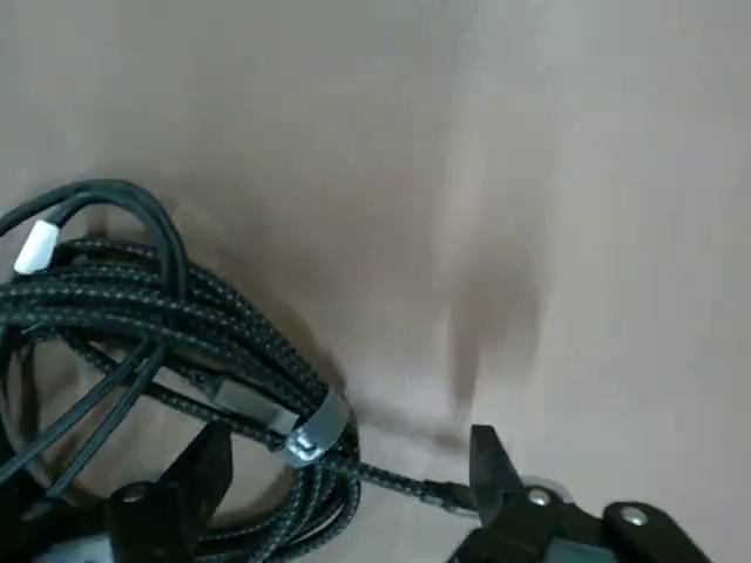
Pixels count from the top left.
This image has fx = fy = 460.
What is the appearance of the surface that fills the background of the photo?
It is a plain, pale beige-grey surface with soft shadows and a faint reflection.
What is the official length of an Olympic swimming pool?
50 metres
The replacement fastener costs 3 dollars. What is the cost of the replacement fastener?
3 dollars
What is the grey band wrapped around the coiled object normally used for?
It is normally used to hold a bundle together and keep it tidy.
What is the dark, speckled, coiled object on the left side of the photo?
A braided cable
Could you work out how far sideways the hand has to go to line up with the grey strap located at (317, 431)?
Left by 1.1 centimetres.
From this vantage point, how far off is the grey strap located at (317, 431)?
About 14.7 centimetres.
